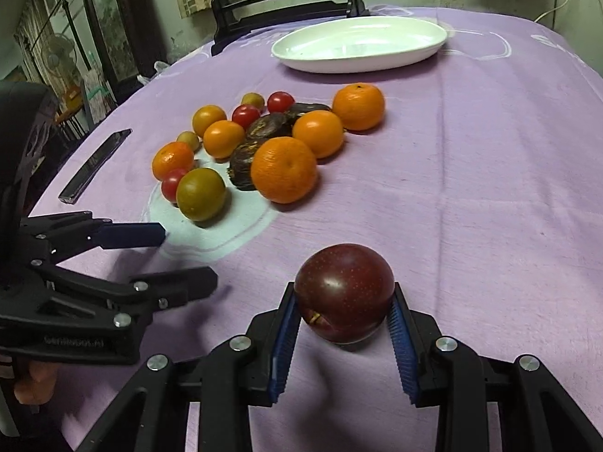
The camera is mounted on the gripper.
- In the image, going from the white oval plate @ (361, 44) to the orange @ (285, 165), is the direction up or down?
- down
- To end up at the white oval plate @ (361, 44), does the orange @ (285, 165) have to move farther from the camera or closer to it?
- farther
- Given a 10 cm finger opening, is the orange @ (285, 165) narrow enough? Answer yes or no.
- yes
